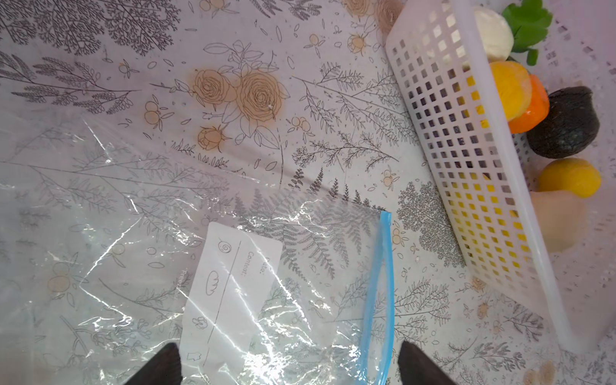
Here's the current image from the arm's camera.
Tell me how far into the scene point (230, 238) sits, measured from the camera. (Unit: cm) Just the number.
21.7
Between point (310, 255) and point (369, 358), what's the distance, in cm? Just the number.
12.7
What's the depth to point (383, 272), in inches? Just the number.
11.0
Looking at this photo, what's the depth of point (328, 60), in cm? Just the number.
26.2
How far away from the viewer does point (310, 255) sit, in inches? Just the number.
9.7
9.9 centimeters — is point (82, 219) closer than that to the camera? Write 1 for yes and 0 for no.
0
